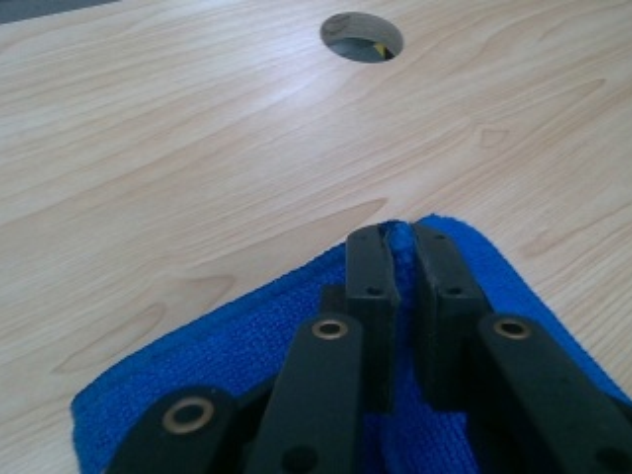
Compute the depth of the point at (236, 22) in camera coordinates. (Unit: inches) 9.7 inches
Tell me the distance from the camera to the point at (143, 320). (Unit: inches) 6.0 inches
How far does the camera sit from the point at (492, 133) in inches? 8.4 inches
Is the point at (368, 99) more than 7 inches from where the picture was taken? yes
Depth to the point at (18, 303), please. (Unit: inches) 6.0 inches
